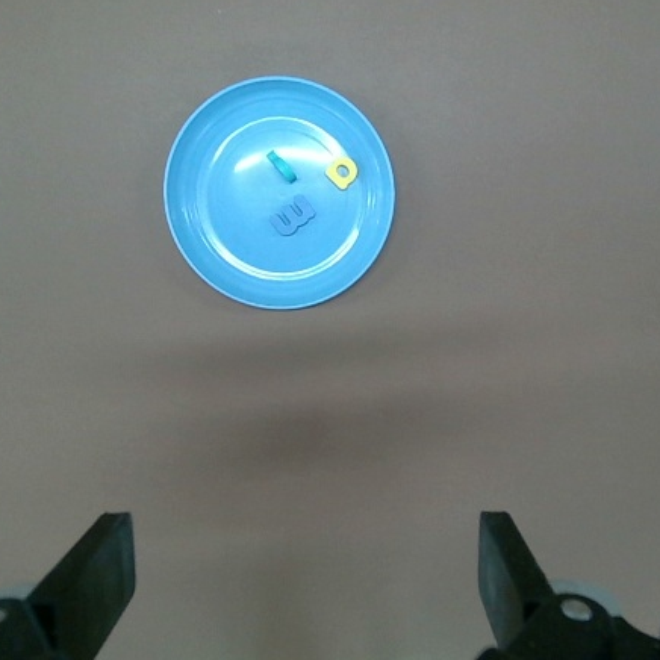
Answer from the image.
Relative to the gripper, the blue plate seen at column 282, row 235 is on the left.
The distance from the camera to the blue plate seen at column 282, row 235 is 524 mm.
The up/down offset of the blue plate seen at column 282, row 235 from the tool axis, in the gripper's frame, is 91 mm up.
